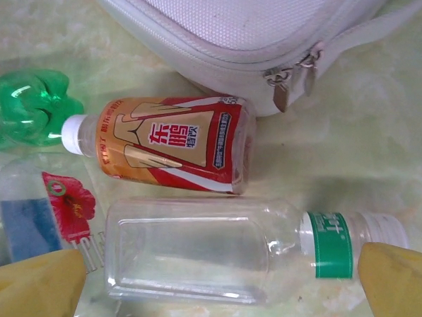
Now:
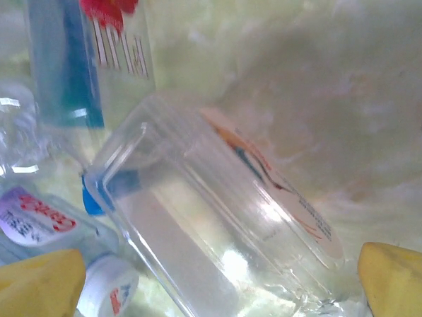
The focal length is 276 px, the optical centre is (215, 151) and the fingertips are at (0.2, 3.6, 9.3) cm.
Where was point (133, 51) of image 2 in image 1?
[100, 244]
